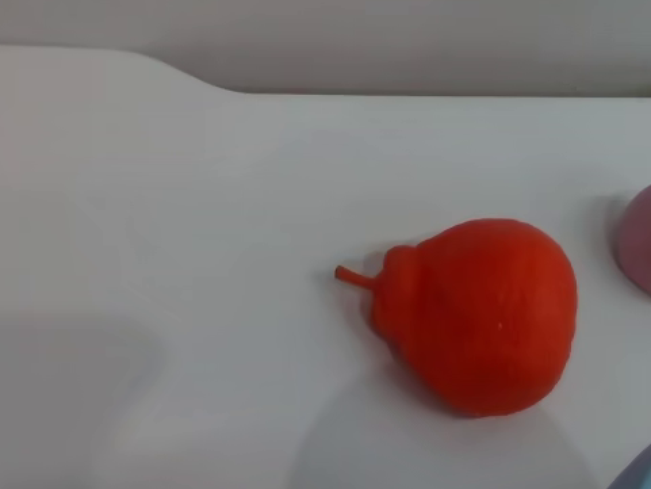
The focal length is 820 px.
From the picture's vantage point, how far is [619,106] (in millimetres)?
508

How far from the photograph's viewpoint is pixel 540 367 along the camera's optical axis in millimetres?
325

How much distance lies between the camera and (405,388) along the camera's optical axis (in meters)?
0.351

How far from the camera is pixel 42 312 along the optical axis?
1.023 feet

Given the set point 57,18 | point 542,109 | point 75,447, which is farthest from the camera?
point 542,109

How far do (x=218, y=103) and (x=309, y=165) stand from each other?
52mm

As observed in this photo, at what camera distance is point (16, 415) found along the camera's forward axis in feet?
0.952

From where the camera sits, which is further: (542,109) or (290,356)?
(542,109)

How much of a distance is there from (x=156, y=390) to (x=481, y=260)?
0.136 m

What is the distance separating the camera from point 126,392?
0.308 meters

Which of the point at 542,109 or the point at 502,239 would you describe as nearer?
the point at 502,239

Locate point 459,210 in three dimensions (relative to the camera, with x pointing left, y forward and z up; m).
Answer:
(-0.068, 0.415, 0.017)

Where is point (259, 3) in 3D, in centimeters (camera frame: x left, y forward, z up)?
(3.0, 38.1, 11.0)

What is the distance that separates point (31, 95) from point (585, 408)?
28.3cm

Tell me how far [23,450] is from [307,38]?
0.233 metres

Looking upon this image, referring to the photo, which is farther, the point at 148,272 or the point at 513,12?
the point at 513,12

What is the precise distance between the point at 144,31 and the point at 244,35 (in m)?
0.047

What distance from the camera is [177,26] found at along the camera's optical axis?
0.382 meters

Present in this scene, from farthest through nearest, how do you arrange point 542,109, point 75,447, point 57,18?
point 542,109 > point 57,18 > point 75,447

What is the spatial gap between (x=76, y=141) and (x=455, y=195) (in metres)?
0.184

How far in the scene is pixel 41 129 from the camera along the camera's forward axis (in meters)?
0.352

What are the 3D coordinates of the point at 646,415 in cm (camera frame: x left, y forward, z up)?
(-15.3, 39.1, -8.2)

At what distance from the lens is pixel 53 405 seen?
296mm
